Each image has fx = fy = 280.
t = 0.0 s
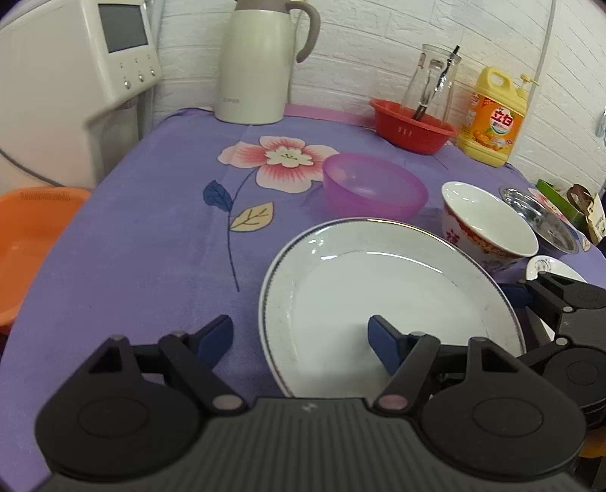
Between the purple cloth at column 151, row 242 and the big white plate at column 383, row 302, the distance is 0.175 m.
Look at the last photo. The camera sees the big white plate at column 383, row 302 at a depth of 0.176 m.
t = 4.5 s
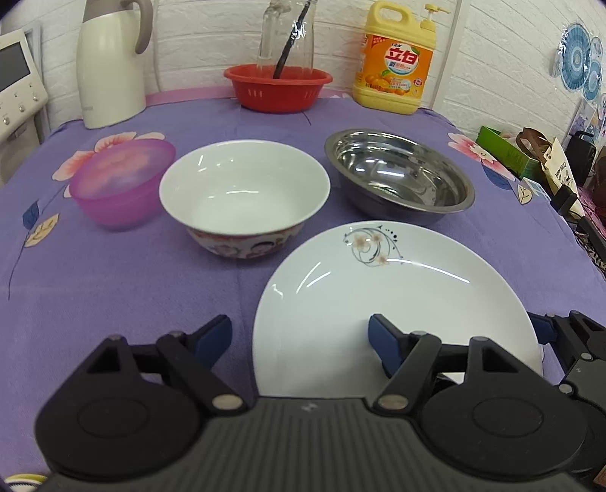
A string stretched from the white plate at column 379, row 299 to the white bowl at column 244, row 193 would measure 0.132 m.
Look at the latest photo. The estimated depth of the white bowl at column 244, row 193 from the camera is 0.220 m.
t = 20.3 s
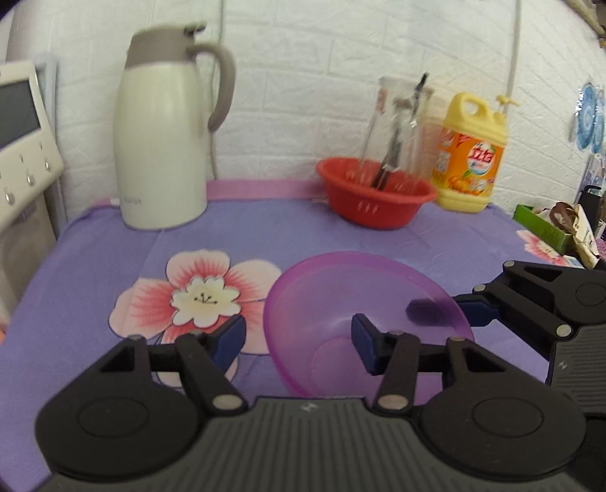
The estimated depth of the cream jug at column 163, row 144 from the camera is 0.272 m.
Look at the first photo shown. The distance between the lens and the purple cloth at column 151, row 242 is 0.193 m.
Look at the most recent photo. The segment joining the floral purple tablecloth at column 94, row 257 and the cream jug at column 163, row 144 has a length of 0.151 m.
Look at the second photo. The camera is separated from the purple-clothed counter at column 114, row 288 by 0.158 m.
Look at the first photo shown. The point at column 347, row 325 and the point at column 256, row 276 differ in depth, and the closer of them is the point at column 347, row 325.
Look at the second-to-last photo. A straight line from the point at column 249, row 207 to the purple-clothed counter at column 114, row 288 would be 0.120 m long.
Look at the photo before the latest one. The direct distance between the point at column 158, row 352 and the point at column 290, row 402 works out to 0.054 m.
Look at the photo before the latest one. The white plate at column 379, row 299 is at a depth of 0.178 m.
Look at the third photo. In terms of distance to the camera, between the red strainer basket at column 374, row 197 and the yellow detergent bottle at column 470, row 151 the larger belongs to the yellow detergent bottle.
